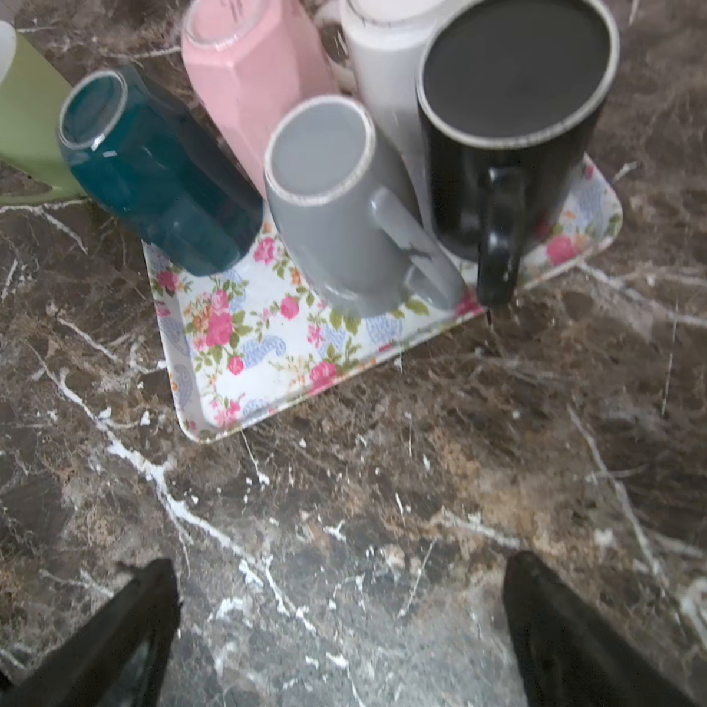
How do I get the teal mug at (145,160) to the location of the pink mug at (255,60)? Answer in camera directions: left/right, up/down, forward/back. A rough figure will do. right: 6 cm, then up: 4 cm, then back: 2 cm
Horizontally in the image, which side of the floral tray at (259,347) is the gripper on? right
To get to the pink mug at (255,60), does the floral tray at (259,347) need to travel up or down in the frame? up
